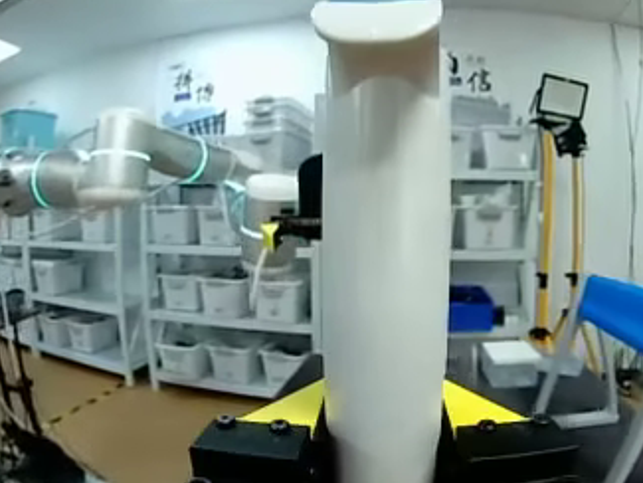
For this image, determine the depth of the surface at (547, 80).
Options: 0.90 metres | 1.65 metres | 0.49 metres
Answer: 1.65 metres
Depth of the surface at (299, 28) minus depth of the surface at (414, 392)?
Options: 8.29 metres | 4.74 metres | 2.71 metres
Answer: 2.71 metres
How much is the distance from the surface at (299, 28) to the surface at (414, 392)?
Options: 1.67 metres | 3.14 metres
Answer: 3.14 metres
How long would a straight line from the surface at (256, 396) to the surface at (547, 80) be?
Options: 4.24 metres | 2.44 metres
Answer: 2.44 metres
depth of the surface at (285, 355)
Options: 2.35 metres | 4.11 metres
Answer: 2.35 metres
I want to know how far the surface at (636, 214) is from the surface at (285, 355).
Options: 1.15 metres | 0.53 metres | 5.37 metres | 2.48 metres
Answer: 2.48 metres
